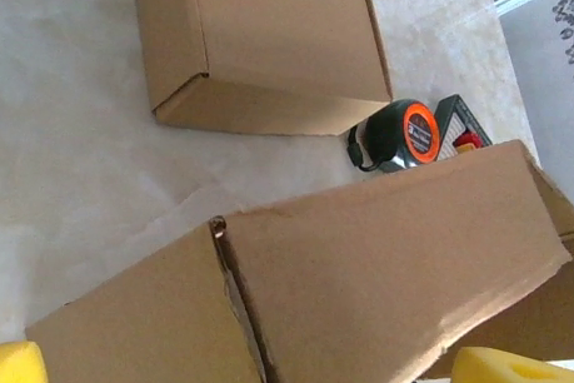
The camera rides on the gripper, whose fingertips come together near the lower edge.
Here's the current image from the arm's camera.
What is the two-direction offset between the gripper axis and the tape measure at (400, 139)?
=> 10.7 centimeters right, 4.7 centimeters down
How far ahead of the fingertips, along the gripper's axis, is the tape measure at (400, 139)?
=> 25.7 centimeters
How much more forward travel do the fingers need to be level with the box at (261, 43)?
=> 19.4 centimeters
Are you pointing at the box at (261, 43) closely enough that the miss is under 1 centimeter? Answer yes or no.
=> No
